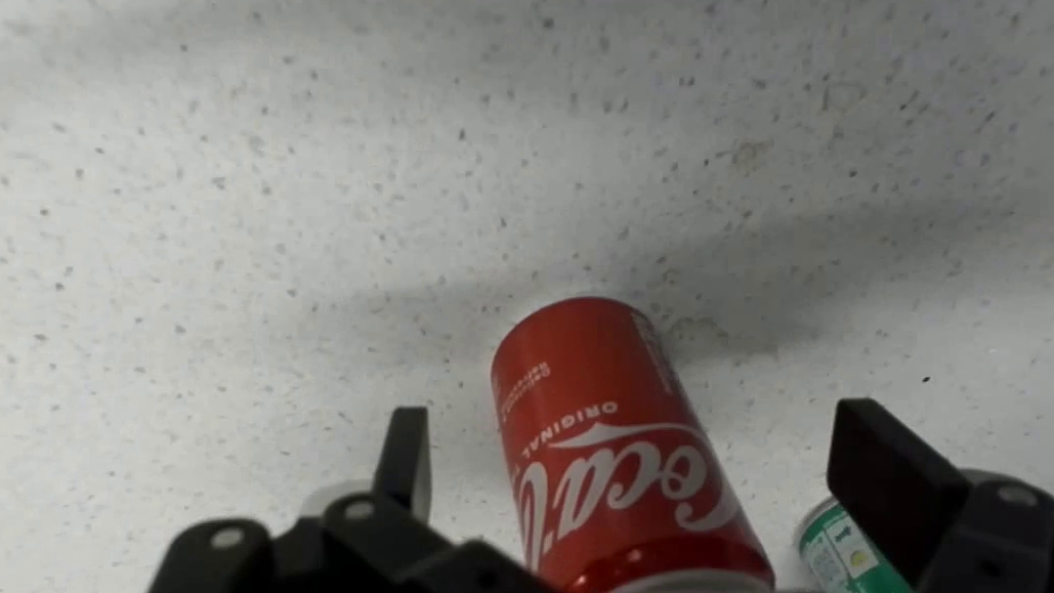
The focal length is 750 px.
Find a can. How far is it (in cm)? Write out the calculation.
Location: (617, 447)
Edges: (517, 517), (701, 426)
Span in pixels = √((701 − 517)² + (517 − 426)²) = 205 px
Real span ≈ 5.1 cm
Depth = focal length × real span / span in pixels = 750 × 5.1 / 205 = 18.7 cm
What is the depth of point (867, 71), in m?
0.20
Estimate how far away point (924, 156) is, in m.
0.22
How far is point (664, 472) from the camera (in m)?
0.17
